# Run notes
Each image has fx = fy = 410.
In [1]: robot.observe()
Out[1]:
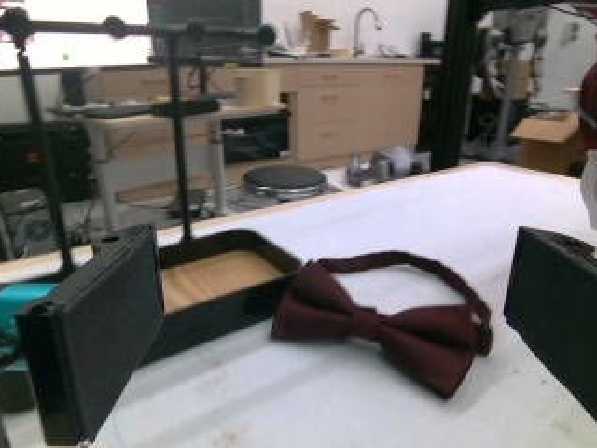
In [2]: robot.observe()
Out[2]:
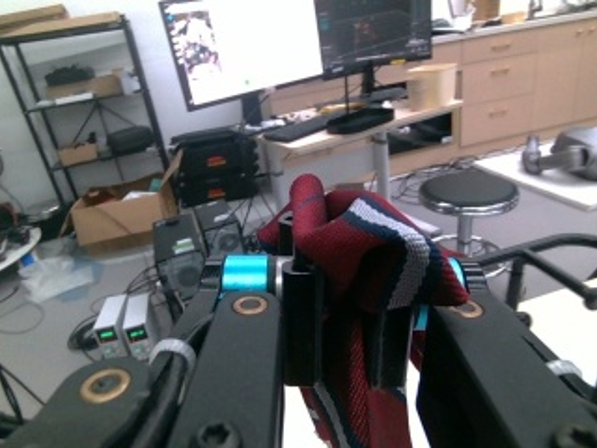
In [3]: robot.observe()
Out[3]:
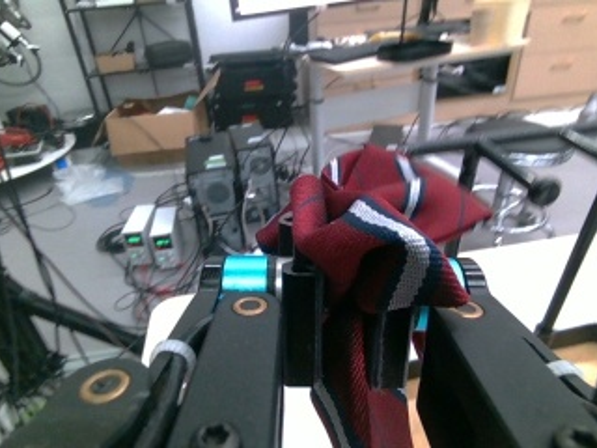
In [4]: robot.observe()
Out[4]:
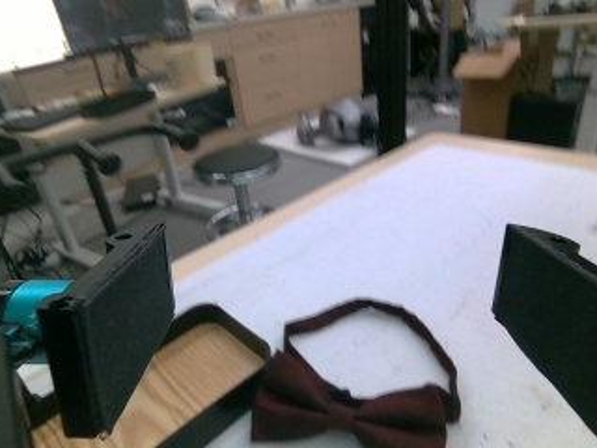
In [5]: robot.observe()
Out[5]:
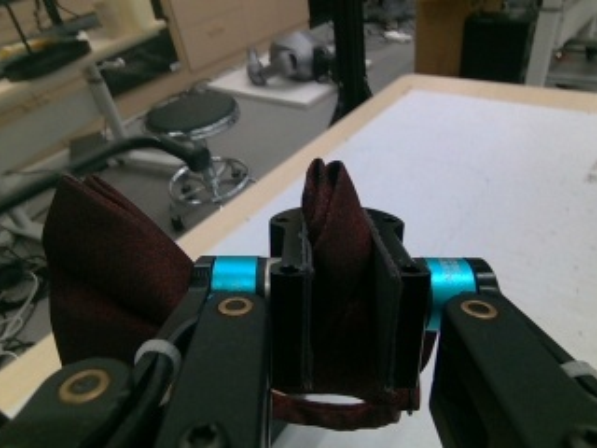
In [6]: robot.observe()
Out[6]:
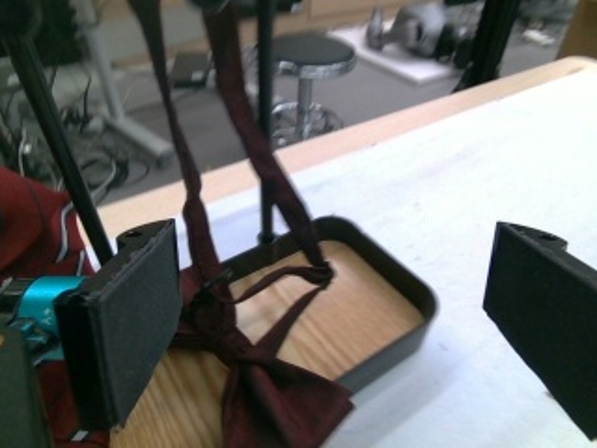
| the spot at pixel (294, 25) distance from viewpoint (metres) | 2.6 |
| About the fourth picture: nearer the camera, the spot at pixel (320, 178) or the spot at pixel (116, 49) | spot at pixel (116, 49) |
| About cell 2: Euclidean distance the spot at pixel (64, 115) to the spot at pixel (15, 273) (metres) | 1.1 |
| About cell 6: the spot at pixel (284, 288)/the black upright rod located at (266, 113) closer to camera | black upright rod located at (266, 113) |
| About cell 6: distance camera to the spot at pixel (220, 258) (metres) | 0.3 |
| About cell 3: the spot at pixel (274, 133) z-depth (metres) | 2.7 |
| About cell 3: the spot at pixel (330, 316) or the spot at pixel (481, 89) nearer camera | spot at pixel (330, 316) |
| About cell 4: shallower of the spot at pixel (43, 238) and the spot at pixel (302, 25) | spot at pixel (43, 238) |
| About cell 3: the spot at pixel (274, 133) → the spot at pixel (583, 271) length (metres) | 2.4 |
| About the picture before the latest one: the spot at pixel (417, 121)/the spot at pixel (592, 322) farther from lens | spot at pixel (417, 121) |
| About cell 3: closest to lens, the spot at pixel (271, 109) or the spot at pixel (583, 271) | spot at pixel (583, 271) |
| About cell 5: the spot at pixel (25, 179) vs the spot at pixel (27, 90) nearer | spot at pixel (27, 90) |
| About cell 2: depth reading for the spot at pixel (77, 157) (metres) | 2.5 |
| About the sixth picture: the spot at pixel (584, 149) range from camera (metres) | 0.4 |
